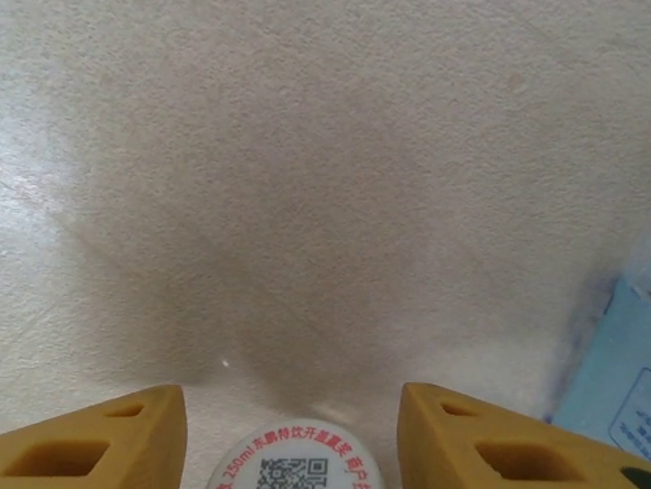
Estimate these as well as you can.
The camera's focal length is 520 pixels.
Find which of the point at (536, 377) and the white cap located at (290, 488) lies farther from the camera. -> point at (536, 377)
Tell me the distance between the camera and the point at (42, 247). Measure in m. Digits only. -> 0.082
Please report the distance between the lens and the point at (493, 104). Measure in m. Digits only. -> 0.083
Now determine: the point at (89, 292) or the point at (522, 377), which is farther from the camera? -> point at (522, 377)
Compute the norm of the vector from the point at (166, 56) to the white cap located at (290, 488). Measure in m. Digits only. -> 0.067
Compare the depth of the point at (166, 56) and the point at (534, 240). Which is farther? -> point at (534, 240)
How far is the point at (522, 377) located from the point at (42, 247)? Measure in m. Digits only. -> 0.101
